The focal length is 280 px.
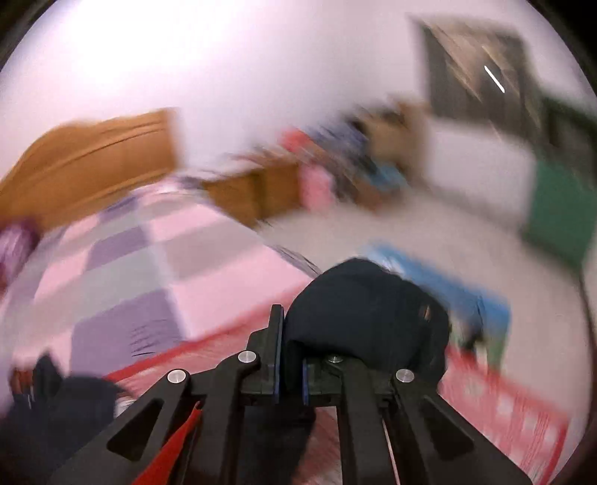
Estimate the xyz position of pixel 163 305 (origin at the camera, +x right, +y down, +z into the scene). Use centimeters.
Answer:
(-29.2, 10.4, 49.2)

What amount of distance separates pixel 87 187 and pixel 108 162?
25.4 cm

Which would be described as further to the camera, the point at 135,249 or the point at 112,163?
the point at 112,163

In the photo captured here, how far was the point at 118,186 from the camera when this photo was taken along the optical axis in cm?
159.3

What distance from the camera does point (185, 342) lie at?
0.408 m

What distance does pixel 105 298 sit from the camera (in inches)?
20.14

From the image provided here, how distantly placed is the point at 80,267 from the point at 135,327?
1.639ft

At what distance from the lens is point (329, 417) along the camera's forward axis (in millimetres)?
288

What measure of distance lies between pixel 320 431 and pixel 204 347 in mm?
238

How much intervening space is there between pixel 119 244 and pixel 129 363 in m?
0.601

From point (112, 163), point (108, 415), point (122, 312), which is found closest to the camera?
point (108, 415)

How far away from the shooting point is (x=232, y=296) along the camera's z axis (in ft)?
1.686

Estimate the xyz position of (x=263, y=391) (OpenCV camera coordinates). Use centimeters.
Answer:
(-1.0, 3.7, 6.3)

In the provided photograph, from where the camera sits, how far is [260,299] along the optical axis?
504mm

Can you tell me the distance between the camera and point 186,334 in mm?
425

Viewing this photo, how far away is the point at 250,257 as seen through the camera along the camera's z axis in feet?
2.100

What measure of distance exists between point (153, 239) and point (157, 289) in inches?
12.89

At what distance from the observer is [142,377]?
0.335m

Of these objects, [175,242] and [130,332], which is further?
[175,242]

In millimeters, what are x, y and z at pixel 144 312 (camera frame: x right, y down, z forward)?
(-331, 119, 471)

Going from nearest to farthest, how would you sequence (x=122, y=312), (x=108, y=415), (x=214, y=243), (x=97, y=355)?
(x=108, y=415) < (x=97, y=355) < (x=122, y=312) < (x=214, y=243)

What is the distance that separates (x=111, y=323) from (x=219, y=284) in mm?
273

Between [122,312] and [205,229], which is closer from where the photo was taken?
[122,312]
